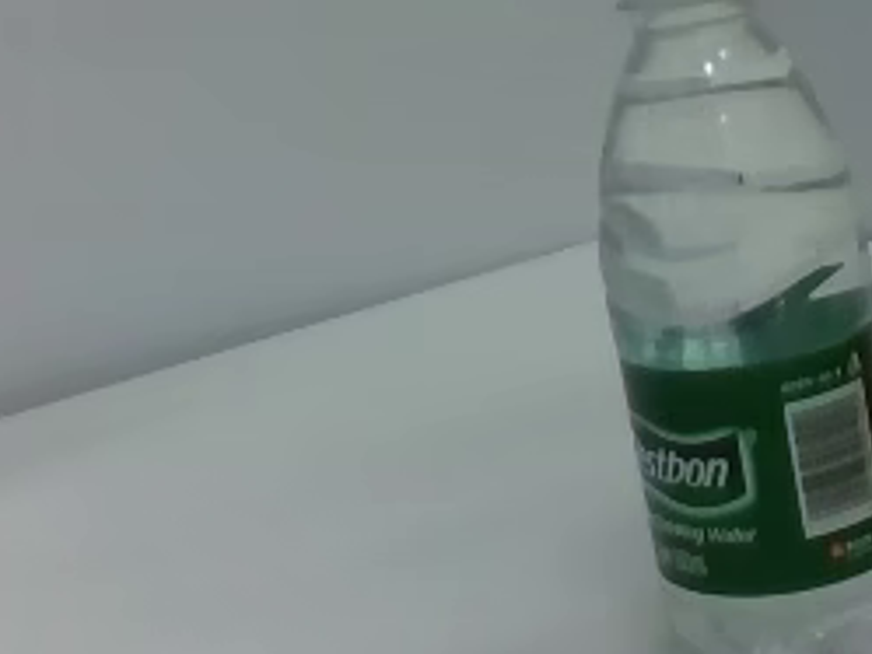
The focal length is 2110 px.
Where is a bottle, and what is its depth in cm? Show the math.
Location: (737, 264)
Endpoints: (615, 326), (871, 282)
Span in the image = sqrt((871 - 615)^2 + (326 - 282)^2) = 260 px
Physical span: about 5.7 cm
Depth = focal length * physical span / span in the image = 2110 * 5.7 / 260 = 46.3 cm
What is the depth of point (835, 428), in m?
0.455
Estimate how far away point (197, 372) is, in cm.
83.5
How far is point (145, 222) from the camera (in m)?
0.842
